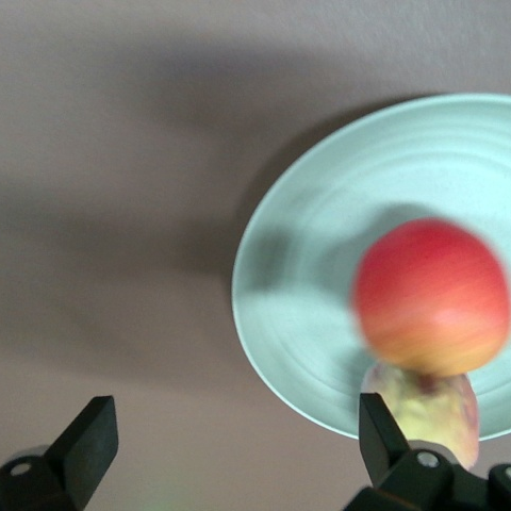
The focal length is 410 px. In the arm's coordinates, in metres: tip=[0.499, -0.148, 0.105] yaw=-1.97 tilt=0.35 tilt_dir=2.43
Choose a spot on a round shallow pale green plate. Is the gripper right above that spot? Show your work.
Round shallow pale green plate: pixel (508, 167)
Where the gripper would land: (262, 291)
Offset right in the image ≈ 0.125 m
Offset up in the image ≈ 0.075 m
Image right, in the arm's axes = (cos(yaw), sin(yaw)) = (cos(-1.97), sin(-1.97)) = (-0.389, -0.921)
Image up, in the arm's axes = (-sin(yaw), cos(yaw)) = (0.921, -0.389)
Move = offset right × image right + offset up × image up = 0.125 × (-0.389, -0.921) + 0.075 × (0.921, -0.389) = (0.020, -0.144) m
Target = tip + move = (0.499, -0.148) + (0.020, -0.144) = (0.519, -0.292) m
Length of the move = √(0.020² + (-0.144)²) = 0.145 m
Lined up (within 0.02 m)? 0.145 ≥ 0.02, so no
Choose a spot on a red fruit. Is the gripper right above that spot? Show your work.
Red fruit: pixel (431, 298)
Where the gripper would land: (262, 291)
Offset right in the image ≈ 0.080 m
Offset up in the image ≈ 0.028 m
Image right, in the arm's axes = (cos(yaw), sin(yaw)) = (cos(-1.97), sin(-1.97)) = (-0.389, -0.921)
Image up, in the arm's axes = (-sin(yaw), cos(yaw)) = (0.921, -0.389)
Move = offset right × image right + offset up × image up = 0.080 × (-0.389, -0.921) + 0.028 × (0.921, -0.389) = (-0.005, -0.085) m
Target = tip + move = (0.499, -0.148) + (-0.005, -0.085) = (0.494, -0.233) m
Length of the move = √((-0.005)² + (-0.085)²) = 0.085 m
Lined up (within 0.02 m)? 0.085 ≥ 0.02, so no
